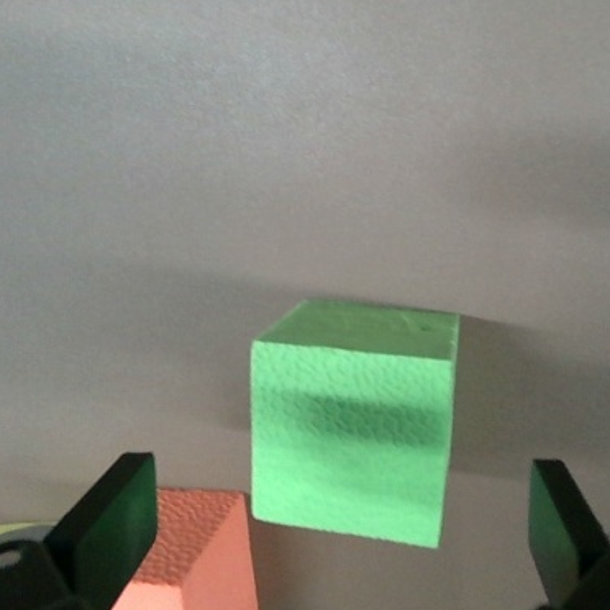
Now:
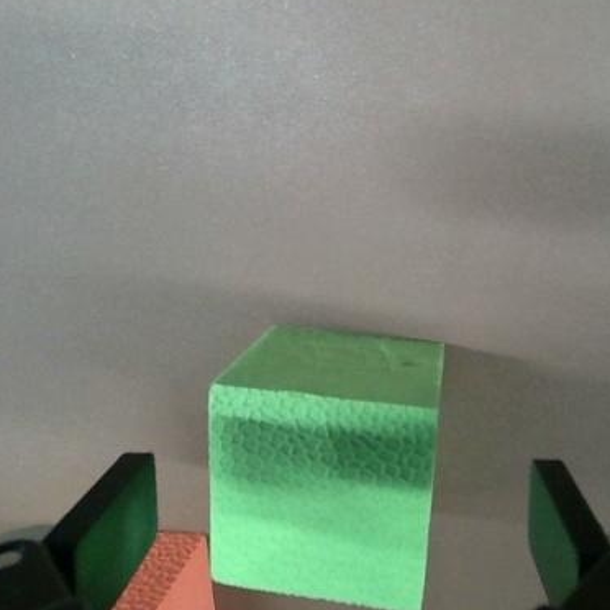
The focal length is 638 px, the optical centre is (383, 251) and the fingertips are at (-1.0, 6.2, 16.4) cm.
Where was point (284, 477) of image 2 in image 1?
[316, 424]
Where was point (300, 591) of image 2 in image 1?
[331, 526]
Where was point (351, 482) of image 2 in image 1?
[375, 427]
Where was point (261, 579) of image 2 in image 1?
[296, 516]
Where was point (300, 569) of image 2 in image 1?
[331, 507]
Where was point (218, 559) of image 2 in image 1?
[259, 499]
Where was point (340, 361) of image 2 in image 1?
[365, 326]
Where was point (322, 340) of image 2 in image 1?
[349, 310]
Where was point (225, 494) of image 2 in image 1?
[265, 439]
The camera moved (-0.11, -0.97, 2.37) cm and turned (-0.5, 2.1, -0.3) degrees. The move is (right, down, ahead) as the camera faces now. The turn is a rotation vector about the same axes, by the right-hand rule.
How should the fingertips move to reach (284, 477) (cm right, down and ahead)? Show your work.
In image 1: (316, 424)
Lens distortion: small
With the camera's turn undone = (316, 424) rotated by (0.5, -2.1, 0.3) degrees = (292, 418)
Disparity in y = 418 − 477 = -59 px
Pixels from centre = 418 − 251 = 167 px
Depth = (focal length × move down − pixels from centre × move ahead) ÷ disparity = (638 × (-0.97) − 167 × 2.37) ÷ (-59) = (-618.86 − 395.79) ÷ (-59) = -1014.65 ÷ (-59) = 17.2 cm
Right of the camera = (x − centre x) × depth ÷ focal length = (284 − 383) × 17.2 ÷ 638 = -2.7 cm
Down from the camera = (y − centre y) × depth ÷ focal length = (477 − 251) × 17.2 ÷ 638 = 6.1 cm
From the fingertips = (right, down, depth) − fingertips = (-2.7, 6.1, 17.2) − (-1.0, 6.2, 16.4) = (-1.7, -0.1, 0.8) cm
Would the fingertips close on that exact spot? maybe
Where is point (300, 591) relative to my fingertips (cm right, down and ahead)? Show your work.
In image 1: (331, 526)
Lens distortion: small
With the camera's turn undone = (331, 526) rotated by (0.5, -2.1, 0.3) degrees = (306, 520)
Disparity in y = 520 − 591 = -71 px
Pixels from centre = 520 − 251 = 269 px
Depth = (focal length × move down − pixels from centre × move ahead) ÷ disparity = (638 × (-0.97) − 269 × 2.37) ÷ (-71) = (-618.86 − 637.53) ÷ (-71) = -1256.39 ÷ (-71) = 17.7 cm
Right of the camera = (x − centre x) × depth ÷ focal length = (300 − 383) × 17.7 ÷ 638 = -2.3 cm
Down from the camera = (y − centre y) × depth ÷ focal length = (591 − 251) × 17.7 ÷ 638 = 9.4 cm
From the fingertips = (right, down, depth) − fingertips = (-2.3, 9.4, 17.7) − (-1.0, 6.2, 16.4) = (-1.3, 3.2, 1.3) cm
Would the fingertips close on that exact spot? no
